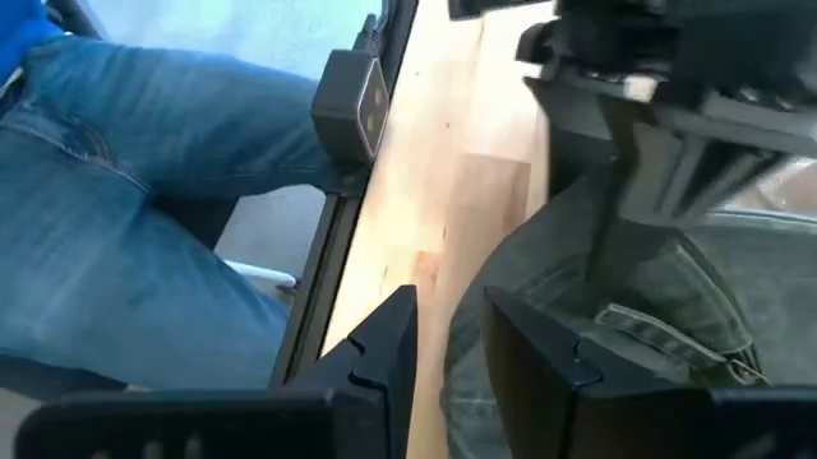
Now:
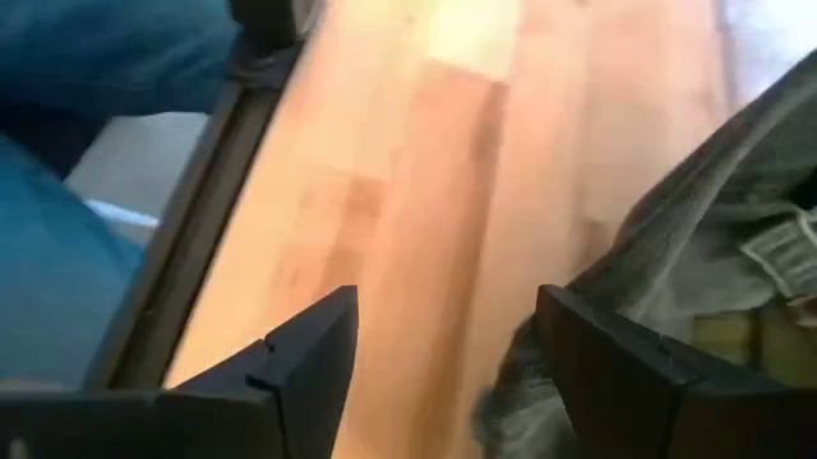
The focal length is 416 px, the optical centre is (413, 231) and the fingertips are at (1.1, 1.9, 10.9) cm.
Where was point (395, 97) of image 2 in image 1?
[442, 187]
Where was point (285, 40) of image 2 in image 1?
[361, 161]
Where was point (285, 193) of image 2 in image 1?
[371, 269]
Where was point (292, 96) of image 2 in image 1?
[370, 199]
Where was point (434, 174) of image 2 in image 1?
[475, 241]
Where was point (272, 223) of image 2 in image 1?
[365, 291]
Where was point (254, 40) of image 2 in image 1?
[341, 165]
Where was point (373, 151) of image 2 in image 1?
[429, 231]
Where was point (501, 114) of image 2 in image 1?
[526, 184]
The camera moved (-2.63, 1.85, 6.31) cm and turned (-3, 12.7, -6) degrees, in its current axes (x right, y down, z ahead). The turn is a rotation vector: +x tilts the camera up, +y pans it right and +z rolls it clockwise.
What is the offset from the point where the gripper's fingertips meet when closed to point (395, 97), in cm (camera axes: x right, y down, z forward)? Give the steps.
Same point in image 1: (442, 187)
Lens distortion: small
With the camera's turn undone = (442, 187) rotated by (3, -12.7, 6) degrees = (355, 163)
Disparity in y = 163 − 97 = 66 px
Pixels from centre = 163 − 231 = -68 px
Depth = (focal length × move down − pixels from centre × move ahead) / disparity = (416 × 1.85 − (-68) × 6.31) / 66 = (769.6 − (-429.08)) / 66 = 1198.68 / 66 = 18.2 cm
Right of the camera = (x − centre x) × depth / focal length = (395 − 413) × 18.2 / 416 = -0.8 cm
Down from the camera = (y − centre y) × depth / focal length = (97 − 231) × 18.2 / 416 = -5.9 cm
From the fingertips = (right, down, depth) − fingertips = (-0.8, -5.9, 18.2) − (1.1, 1.9, 10.9) = (-1.9, -7.8, 7.3) cm
Would closing now pinch that exact spot? no
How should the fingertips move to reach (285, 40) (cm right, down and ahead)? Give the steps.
Same point in image 1: (361, 161)
Lens distortion: small
With the camera's turn undone = (361, 161) rotated by (3, -12.7, 6) degrees = (272, 124)
Disparity in y = 124 − 40 = 84 px
Pixels from centre = 124 − 231 = -107 px
Depth = (focal length × move down − pixels from centre × move ahead) / disparity = (416 × 1.85 − (-107) × 6.31) / 84 = (769.6 − (-675.17)) / 84 = 1444.77 / 84 = 17.2 cm
Right of the camera = (x − centre x) × depth / focal length = (285 − 413) × 17.2 / 416 = -5.3 cm
Down from the camera = (y − centre y) × depth / focal length = (40 − 231) × 17.2 / 416 = -7.9 cm
From the fingertips = (right, down, depth) − fingertips = (-5.3, -7.9, 17.2) − (1.1, 1.9, 10.9) = (-6.4, -9.8, 6.3) cm
Would closing now pinch that exact spot? no
